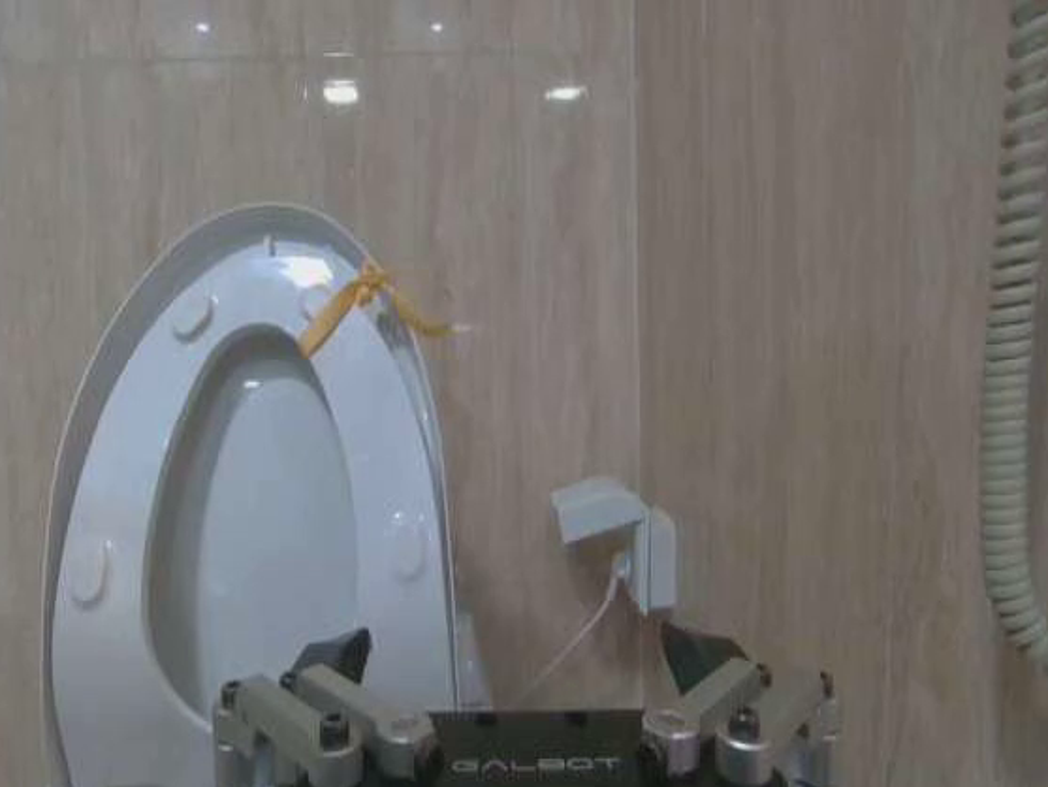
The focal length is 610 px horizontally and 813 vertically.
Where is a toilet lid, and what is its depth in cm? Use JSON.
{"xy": [249, 511], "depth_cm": 62.6}
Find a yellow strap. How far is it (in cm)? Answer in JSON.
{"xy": [373, 281], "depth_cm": 60.6}
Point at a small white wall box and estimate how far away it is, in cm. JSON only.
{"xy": [591, 507], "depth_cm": 81.8}
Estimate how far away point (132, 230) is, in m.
0.866
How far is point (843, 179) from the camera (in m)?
0.450
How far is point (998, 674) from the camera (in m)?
0.331
